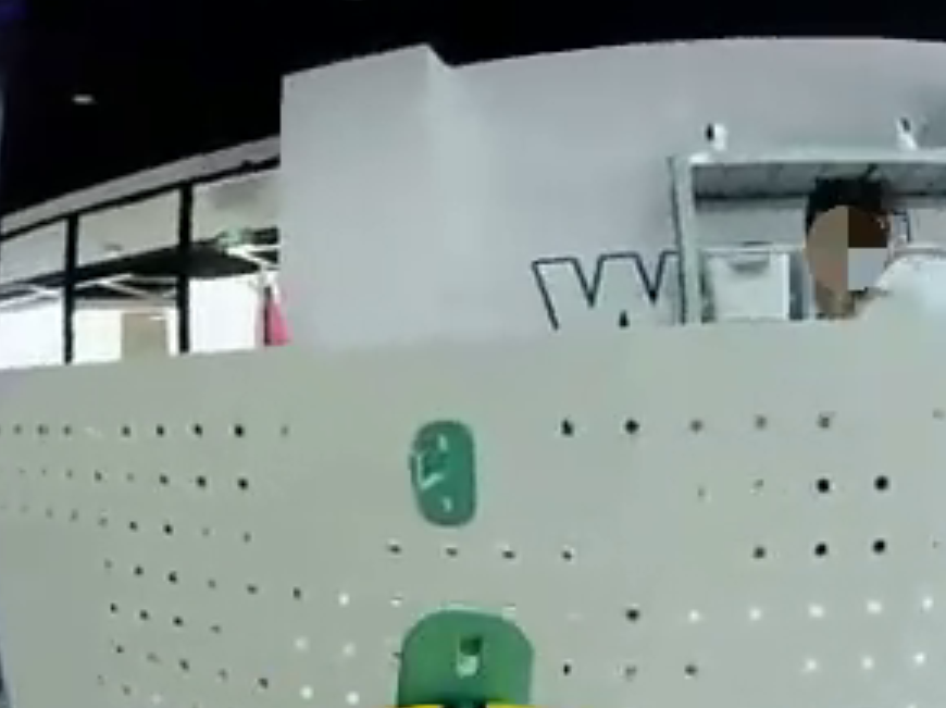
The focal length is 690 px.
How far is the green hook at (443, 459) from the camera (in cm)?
29.0
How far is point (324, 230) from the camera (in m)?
2.88
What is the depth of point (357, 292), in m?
2.83
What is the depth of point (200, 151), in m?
3.76
